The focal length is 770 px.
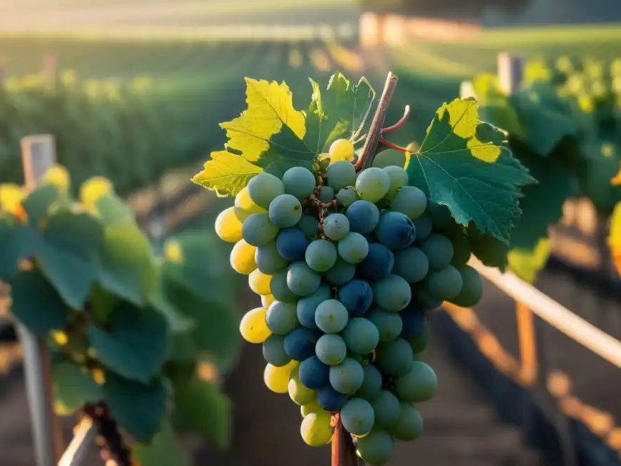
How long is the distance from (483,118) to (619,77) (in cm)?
372

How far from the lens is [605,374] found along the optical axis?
5.88 metres

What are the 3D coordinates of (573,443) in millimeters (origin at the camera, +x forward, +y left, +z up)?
(3435, -1156, -925)

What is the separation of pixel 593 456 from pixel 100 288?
2.24 meters

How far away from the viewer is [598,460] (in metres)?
3.25

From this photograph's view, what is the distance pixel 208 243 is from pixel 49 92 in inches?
179

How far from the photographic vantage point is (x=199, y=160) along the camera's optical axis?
18294 millimetres

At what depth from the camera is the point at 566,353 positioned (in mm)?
6400

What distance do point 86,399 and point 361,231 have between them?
1426 mm

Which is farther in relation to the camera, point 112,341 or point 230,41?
point 230,41

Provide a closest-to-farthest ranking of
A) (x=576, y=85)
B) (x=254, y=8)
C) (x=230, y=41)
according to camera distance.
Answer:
(x=576, y=85)
(x=230, y=41)
(x=254, y=8)

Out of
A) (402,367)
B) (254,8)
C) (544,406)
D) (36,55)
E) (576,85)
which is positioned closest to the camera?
(402,367)

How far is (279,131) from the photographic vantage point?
0.95 metres

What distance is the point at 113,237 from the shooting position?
2.23m

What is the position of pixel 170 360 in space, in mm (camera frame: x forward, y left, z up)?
(2728, 495, -448)

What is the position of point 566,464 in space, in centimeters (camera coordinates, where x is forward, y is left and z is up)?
(340, -111, -101)

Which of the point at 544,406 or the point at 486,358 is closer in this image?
the point at 544,406

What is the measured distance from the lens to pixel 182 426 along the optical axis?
9.68ft

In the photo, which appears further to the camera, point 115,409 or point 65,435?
point 65,435

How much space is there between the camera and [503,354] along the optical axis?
17.1ft

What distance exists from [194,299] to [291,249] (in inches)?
83.3

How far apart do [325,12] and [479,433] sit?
4329 cm

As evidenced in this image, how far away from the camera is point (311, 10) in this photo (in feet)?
148
